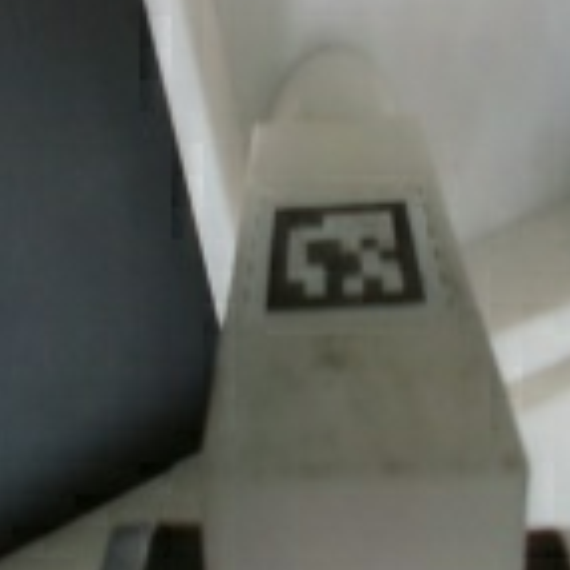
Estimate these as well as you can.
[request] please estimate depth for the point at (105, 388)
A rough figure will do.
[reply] 16 cm.
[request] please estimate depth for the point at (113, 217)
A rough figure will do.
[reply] 15 cm.
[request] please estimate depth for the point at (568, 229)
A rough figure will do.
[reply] 14 cm.
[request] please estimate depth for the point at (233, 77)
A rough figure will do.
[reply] 14 cm.
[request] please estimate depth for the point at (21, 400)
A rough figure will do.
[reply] 17 cm.
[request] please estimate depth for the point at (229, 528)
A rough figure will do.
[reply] 6 cm.
